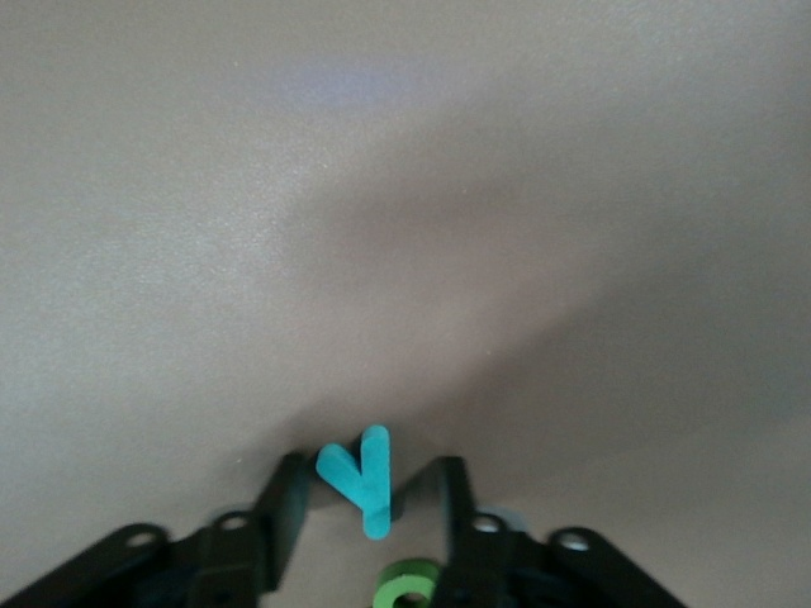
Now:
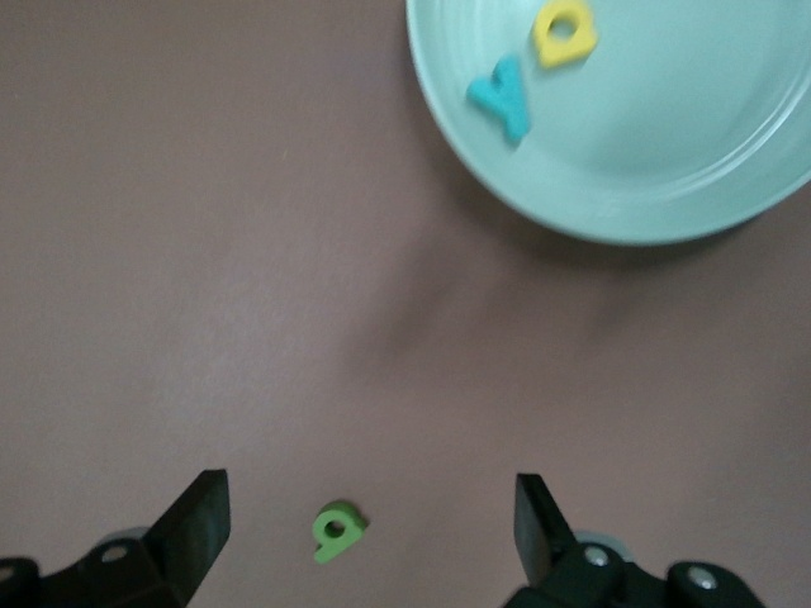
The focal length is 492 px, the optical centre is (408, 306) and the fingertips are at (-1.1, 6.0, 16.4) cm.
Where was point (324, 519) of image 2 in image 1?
[390, 592]
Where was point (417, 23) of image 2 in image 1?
out of view
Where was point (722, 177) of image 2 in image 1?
out of view
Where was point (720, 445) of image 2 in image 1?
out of view
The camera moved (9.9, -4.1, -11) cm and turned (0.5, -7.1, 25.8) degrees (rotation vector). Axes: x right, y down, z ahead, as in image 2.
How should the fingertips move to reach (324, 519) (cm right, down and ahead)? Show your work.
Match in image 1: (390, 592)
Lens distortion: small
Without the rotation = (390, 592) rotated by (-0.5, 7.1, -25.8) degrees = (580, 568)
Disparity in x = 580 - 324 = 256 px
Pixels from centre = 580 - 408 = 172 px
Depth = (focal length × move right - pixels from centre × move ahead) / disparity = (492 × 9.9 - 172 × (-11)) / 256 = (4870.8 - (-1892)) / 256 = 6762.8 / 256 = 26.4 cm
Right of the camera ≈ -4.6 cm
Down from the camera ≈ 11.6 cm
From the fingertips = (right, down, depth) - fingertips = (-4.6, 11.6, 26.4) - (-1.1, 6.0, 16.4) = (-3.5, 5.6, 10.0) cm
Between the fingers? no
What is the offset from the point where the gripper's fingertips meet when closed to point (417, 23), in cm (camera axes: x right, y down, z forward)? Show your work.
Match in image 1: out of view, so can't triangulate
Estimated depth ≈ 19.6 cm
Right of the camera = (x - centre x) × depth / focal length = (417 - 408) × 19.6 / 492 = 0.4 cm
Down from the camera = (y - centre y) × depth / focal length = (23 - 306) × 19.6 / 492 = -11.3 cm
From the fingertips = (right, down, depth) - fingertips = (0.4, -11.3, 19.6) - (-1.1, 6.0, 16.4) = (1.5, -17.3, 3.2) cm
Between the fingers? no
